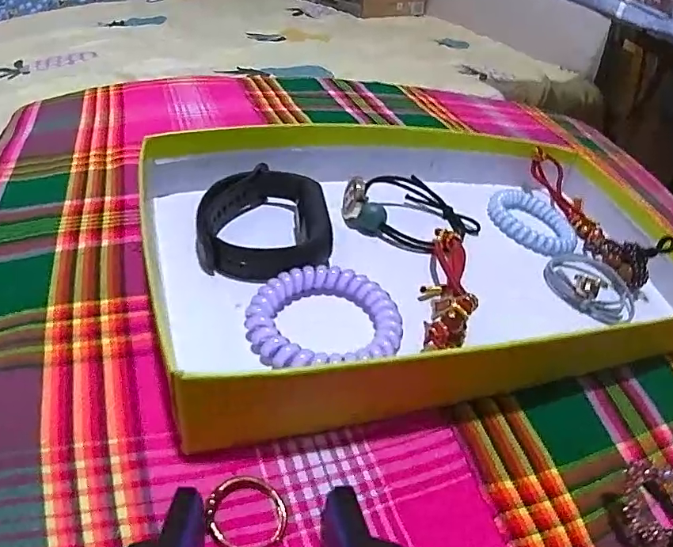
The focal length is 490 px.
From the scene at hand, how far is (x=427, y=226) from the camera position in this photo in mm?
238

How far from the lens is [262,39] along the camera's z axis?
87.0 cm

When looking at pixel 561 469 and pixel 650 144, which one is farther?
pixel 650 144

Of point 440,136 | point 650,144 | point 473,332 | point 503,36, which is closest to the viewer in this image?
point 473,332

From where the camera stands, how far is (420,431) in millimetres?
146

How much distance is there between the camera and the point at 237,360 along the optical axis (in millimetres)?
152

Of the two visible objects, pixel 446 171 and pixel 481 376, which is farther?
pixel 446 171

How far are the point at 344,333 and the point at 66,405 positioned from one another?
0.095m

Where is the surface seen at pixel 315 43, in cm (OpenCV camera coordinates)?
(-2.5, -45.2, 87.9)

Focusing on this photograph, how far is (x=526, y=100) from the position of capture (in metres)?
0.890

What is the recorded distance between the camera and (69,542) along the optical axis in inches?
3.77

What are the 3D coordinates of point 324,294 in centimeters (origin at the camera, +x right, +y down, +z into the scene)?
(-0.5, 0.8, 18.2)

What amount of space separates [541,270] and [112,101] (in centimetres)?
30.9

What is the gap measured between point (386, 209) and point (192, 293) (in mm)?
111

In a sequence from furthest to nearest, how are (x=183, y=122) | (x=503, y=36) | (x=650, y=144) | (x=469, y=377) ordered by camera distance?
1. (x=503, y=36)
2. (x=650, y=144)
3. (x=183, y=122)
4. (x=469, y=377)

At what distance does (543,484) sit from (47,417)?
0.159m

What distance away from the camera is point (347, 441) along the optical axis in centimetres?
13.8

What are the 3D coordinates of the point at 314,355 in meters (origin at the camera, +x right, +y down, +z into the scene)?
(-0.007, 0.026, 0.152)

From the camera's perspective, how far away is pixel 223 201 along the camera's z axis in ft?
0.669

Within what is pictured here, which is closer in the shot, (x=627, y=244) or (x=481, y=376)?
(x=481, y=376)

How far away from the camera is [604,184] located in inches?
11.36

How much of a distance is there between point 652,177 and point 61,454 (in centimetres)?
54.7

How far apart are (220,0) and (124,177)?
1.239 meters
